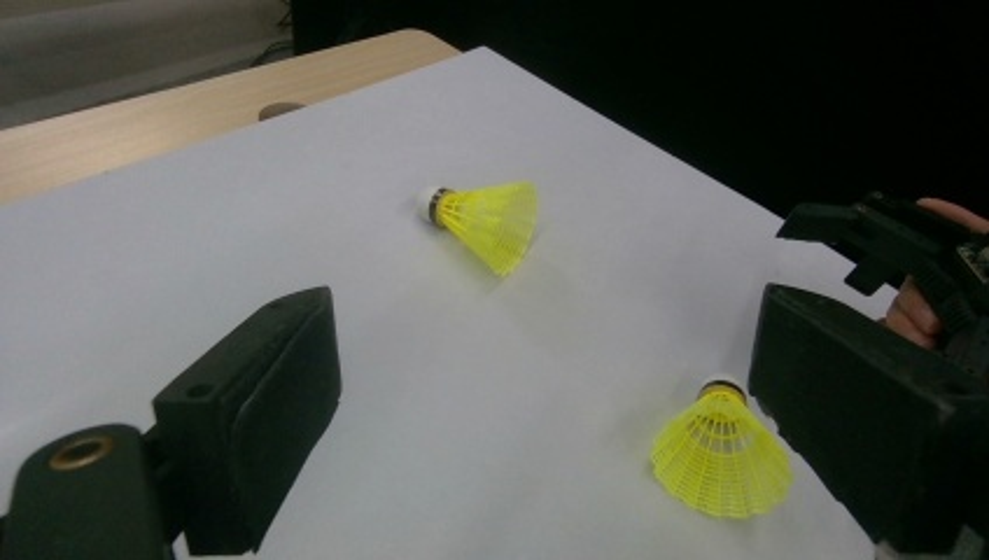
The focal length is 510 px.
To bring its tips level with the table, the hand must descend 0.167m.
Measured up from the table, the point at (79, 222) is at 0.000m.
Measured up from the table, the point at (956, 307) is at 0.106m.
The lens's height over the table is 0.253m.
